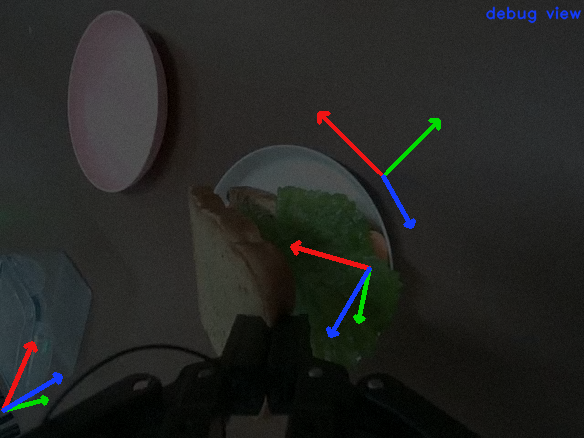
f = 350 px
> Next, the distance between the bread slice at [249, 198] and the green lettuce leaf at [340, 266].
4.1 in
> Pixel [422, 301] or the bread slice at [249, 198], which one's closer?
Pixel [422, 301]
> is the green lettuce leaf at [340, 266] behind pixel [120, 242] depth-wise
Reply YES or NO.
NO
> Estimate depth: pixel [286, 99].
11.4 in
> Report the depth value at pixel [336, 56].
10.3 in
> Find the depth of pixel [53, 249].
23.2 in
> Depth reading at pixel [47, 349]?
19.1 in
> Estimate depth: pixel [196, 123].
14.0 in
